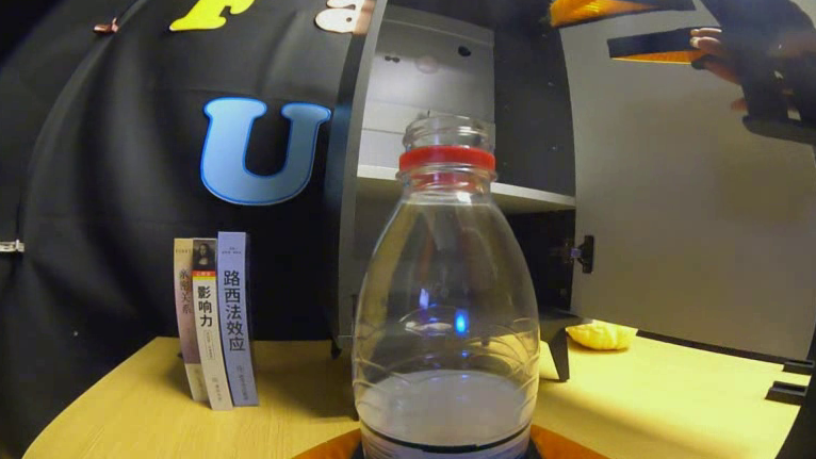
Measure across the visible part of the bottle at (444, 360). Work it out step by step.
Physical span ≈ 5.7 cm
Opposite edges: (351, 358), (537, 363)
Apparent span = √((537 − 351)² + (363 − 358)²) = 186 px
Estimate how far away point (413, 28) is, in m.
0.629
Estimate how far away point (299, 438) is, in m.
0.330
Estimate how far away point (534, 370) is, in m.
0.101
